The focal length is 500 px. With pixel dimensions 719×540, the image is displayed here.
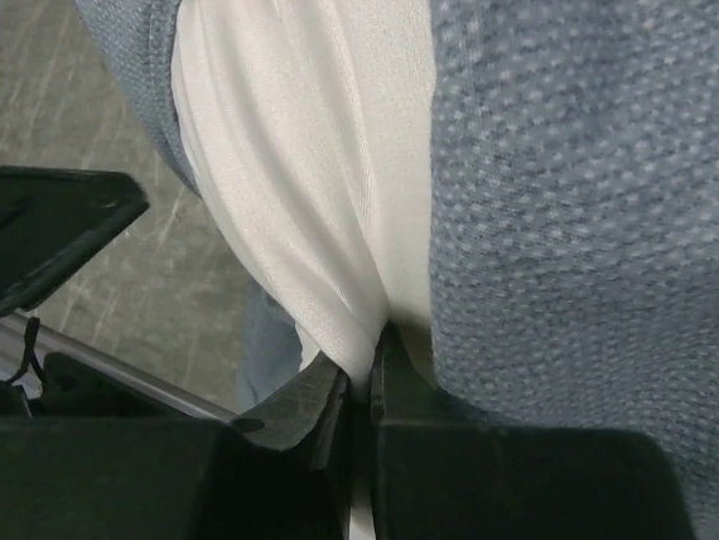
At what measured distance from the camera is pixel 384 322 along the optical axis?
12.1 cm

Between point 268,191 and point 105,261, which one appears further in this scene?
point 105,261

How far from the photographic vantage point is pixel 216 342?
0.417 metres

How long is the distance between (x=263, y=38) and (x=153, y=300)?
37.9 centimetres

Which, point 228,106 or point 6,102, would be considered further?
point 6,102

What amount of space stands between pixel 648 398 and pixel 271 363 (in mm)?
309

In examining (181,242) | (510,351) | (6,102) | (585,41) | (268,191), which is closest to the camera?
(585,41)

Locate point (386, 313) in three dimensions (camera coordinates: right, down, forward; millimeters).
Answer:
(7, 11, 121)

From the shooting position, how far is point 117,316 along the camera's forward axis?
1.571 feet

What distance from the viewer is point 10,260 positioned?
17.8 centimetres

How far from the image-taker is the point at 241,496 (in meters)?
0.041

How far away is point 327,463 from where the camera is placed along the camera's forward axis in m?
0.068

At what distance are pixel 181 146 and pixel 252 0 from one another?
0.051m

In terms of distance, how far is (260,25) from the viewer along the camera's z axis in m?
0.121

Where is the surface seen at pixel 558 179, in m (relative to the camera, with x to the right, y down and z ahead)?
(0.033, -0.015, 0.080)

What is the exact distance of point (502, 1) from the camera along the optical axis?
0.243 ft

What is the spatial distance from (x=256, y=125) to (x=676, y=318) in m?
0.100

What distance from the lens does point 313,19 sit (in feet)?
0.365

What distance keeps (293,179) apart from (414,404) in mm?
61

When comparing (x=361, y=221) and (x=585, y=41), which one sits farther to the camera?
(x=361, y=221)

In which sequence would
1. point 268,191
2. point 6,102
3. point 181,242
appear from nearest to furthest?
point 268,191
point 181,242
point 6,102

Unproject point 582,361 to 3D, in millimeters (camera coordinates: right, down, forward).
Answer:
(45, 18, 96)
